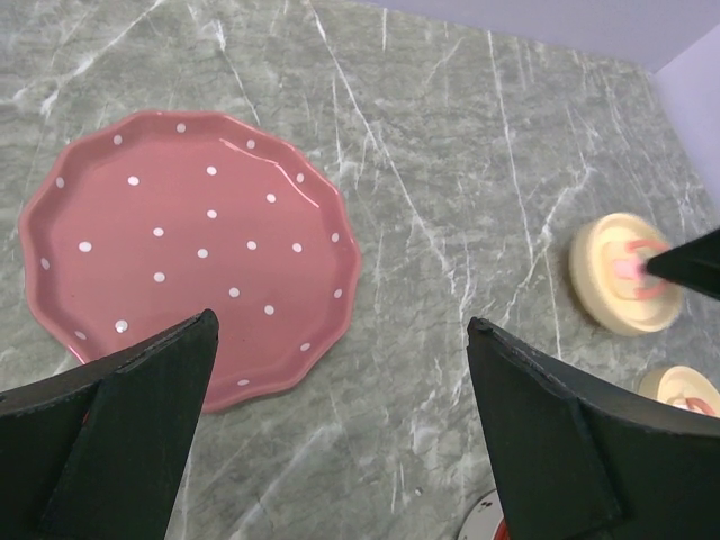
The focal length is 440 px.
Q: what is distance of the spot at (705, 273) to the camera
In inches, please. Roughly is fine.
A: 14 inches
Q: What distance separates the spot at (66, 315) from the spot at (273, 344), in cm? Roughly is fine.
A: 11 centimetres
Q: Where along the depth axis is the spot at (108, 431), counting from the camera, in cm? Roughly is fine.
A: 9 centimetres
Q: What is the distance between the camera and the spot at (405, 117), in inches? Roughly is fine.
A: 16 inches
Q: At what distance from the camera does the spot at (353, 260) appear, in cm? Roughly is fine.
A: 31 centimetres
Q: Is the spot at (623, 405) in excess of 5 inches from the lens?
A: No
